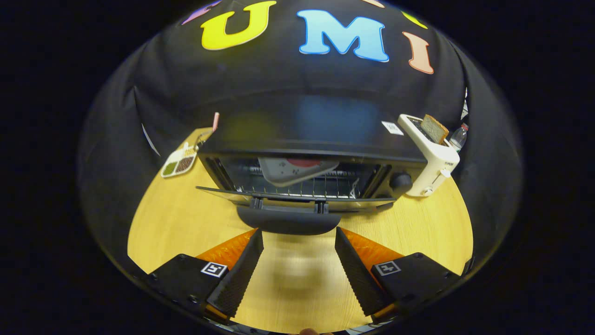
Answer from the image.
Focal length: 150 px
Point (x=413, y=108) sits 52.1 centimetres from the camera.
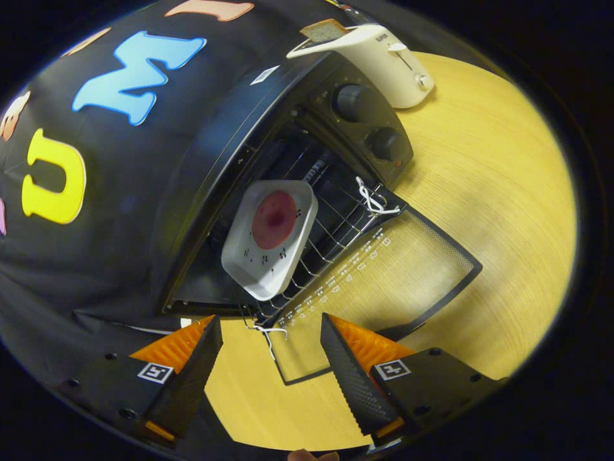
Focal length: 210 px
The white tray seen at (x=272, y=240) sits 25.6 centimetres from the camera.
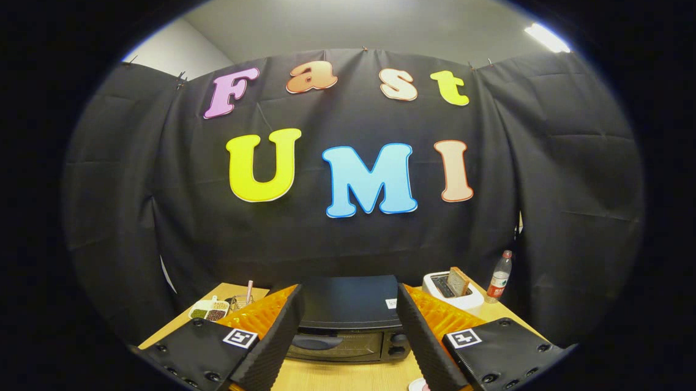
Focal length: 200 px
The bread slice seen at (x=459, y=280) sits 40.3 centimetres from the camera.
